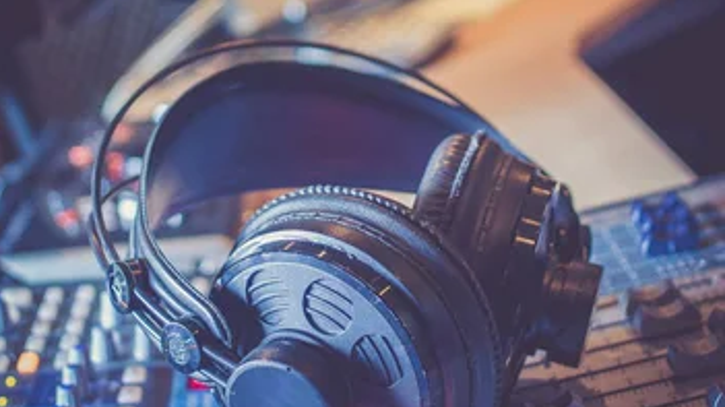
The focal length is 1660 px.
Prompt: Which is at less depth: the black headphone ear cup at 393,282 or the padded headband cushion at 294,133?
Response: Going with the black headphone ear cup.

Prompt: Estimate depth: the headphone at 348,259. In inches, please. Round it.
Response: Approximately 20 inches.

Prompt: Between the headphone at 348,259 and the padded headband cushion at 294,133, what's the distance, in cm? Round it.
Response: They're about 16 centimetres apart.

